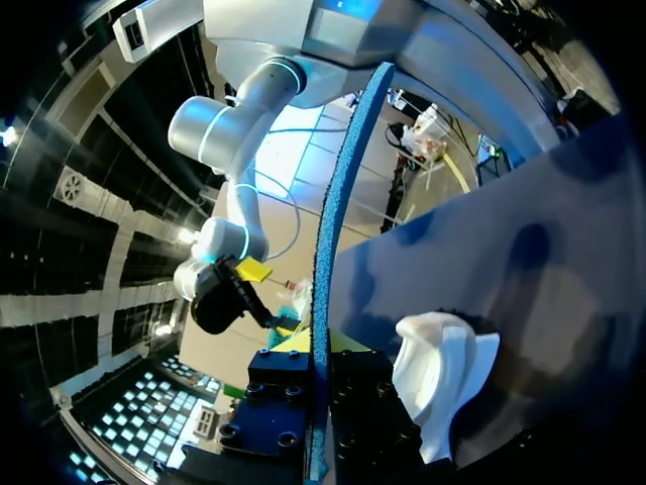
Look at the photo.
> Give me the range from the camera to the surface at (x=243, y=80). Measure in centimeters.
42.1 cm
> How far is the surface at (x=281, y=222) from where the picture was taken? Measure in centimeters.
216.4 cm
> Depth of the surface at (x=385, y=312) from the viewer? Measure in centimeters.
44.5 cm
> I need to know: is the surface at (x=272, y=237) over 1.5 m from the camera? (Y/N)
Y
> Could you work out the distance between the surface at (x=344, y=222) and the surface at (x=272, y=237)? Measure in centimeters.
78.4 cm
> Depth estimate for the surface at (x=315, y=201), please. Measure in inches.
86.6 in
